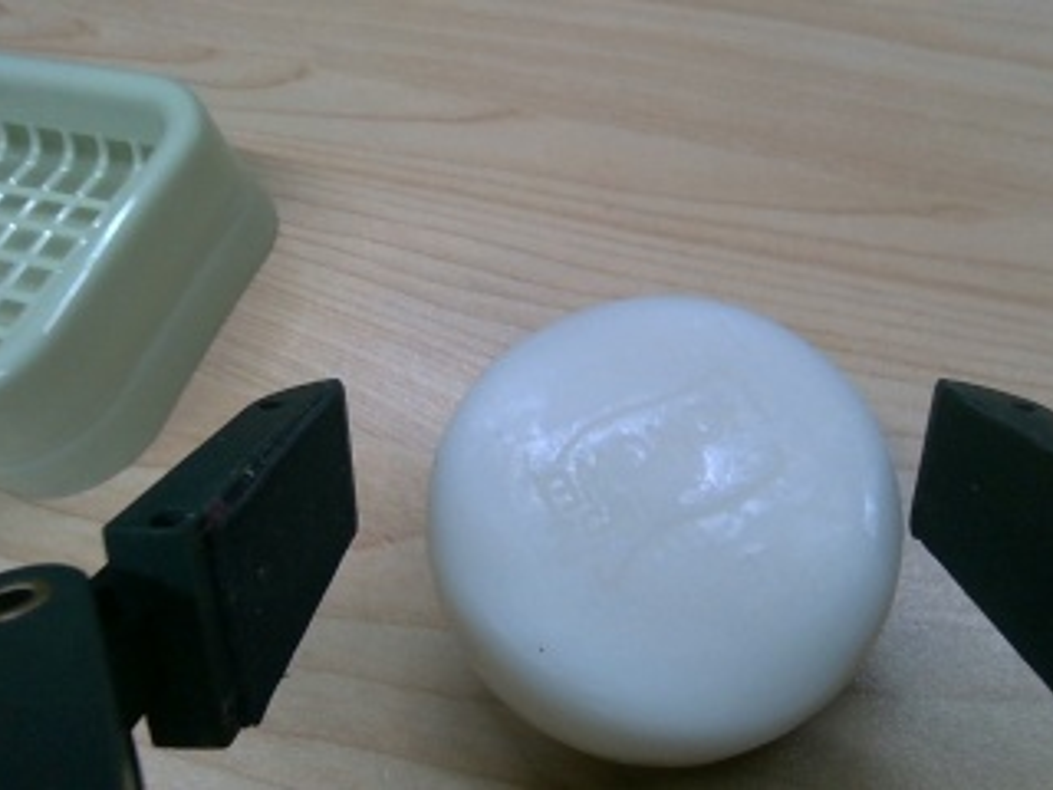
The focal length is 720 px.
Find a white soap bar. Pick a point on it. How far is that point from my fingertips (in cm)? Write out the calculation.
Where the fingertips would meet: at (631, 436), depth ≈ 11.2 cm
White soap bar: at (666, 501), depth ≈ 9.3 cm
Forward = object depth − fingertip depth = 9.3 − 11.2 = -1.9 cm
Right of the fingertips ≈ 0.3 cm
Down from the fingertips ≈ 0.7 cm
Total distance = √(forward² + right² + down²) = √((-1.9)² + 0.3² + 0.7²) = 2.0 cm
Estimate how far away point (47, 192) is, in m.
0.161
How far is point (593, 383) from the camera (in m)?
0.102
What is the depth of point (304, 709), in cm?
11.8
